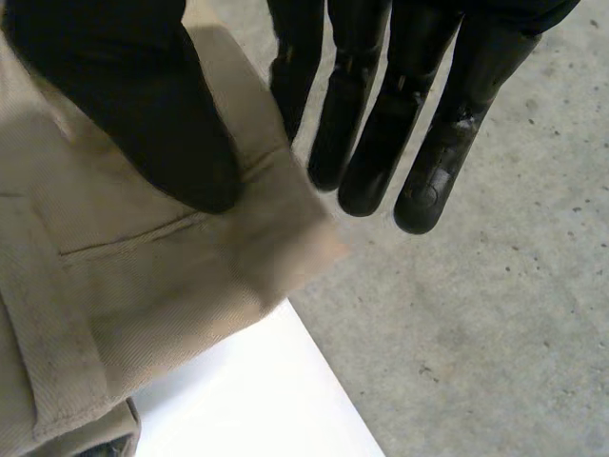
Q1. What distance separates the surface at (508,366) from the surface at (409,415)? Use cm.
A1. 13.9 centimetres

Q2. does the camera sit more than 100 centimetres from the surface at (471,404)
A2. Nope

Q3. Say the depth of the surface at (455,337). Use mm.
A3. 475 millimetres

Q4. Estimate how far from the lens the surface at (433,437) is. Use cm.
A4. 47.6 centimetres

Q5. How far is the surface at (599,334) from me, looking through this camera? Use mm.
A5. 439 millimetres

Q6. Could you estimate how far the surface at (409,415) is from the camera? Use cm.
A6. 48.4 centimetres

